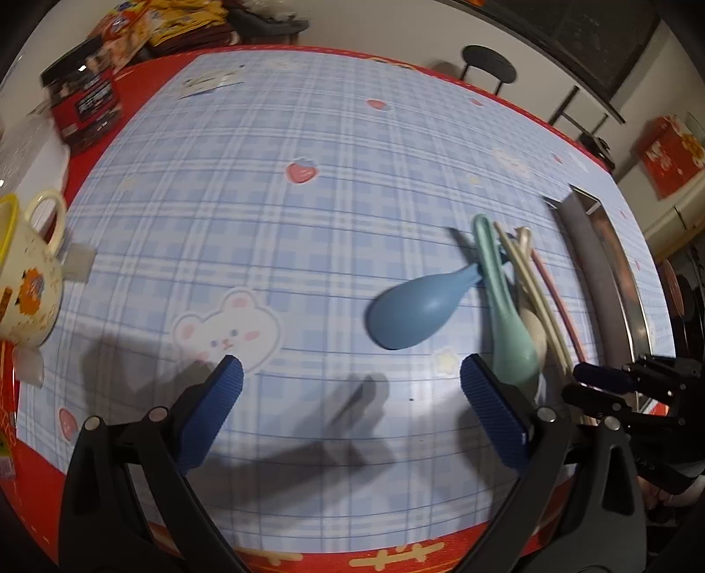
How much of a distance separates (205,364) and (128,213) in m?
0.144

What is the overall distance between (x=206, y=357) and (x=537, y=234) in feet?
1.030

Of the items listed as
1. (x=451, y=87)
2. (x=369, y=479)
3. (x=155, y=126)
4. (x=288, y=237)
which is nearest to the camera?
(x=369, y=479)

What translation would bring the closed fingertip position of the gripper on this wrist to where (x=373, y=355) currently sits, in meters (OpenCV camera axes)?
(0.013, 0.008, 0.025)

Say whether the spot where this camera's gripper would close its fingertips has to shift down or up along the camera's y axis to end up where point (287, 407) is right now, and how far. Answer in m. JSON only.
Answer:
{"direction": "down", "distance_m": 0.033}

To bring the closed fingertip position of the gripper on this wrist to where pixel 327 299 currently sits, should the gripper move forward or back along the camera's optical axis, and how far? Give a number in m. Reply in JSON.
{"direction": "forward", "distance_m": 0.034}

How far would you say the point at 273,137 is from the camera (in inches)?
8.53

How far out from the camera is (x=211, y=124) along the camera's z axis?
0.214 metres

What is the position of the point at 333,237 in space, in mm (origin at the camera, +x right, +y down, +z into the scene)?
(-13, -31, 183)

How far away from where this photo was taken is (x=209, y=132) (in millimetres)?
209

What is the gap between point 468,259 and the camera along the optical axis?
20.0 cm

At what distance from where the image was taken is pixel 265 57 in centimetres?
30.2

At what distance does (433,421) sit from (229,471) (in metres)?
0.123

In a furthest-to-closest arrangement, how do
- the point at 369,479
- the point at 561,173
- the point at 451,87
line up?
the point at 451,87
the point at 561,173
the point at 369,479

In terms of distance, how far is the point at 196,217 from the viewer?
0.169 metres

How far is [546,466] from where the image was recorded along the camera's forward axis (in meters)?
0.042

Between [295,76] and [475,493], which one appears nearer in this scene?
[475,493]

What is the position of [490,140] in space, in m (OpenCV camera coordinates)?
(0.191, -0.198, 0.301)

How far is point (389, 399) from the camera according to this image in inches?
5.77

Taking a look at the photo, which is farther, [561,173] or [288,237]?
[561,173]

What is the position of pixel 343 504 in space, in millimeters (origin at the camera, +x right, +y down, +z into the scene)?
(-5, 124, 115)

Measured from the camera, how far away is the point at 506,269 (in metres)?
0.205

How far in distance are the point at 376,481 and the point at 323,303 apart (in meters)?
0.112

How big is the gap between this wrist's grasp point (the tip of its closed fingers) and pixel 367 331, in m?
0.033

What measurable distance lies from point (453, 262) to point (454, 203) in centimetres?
6.4

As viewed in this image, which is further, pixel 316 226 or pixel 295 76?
pixel 295 76

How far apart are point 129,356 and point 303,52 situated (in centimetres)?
48.6
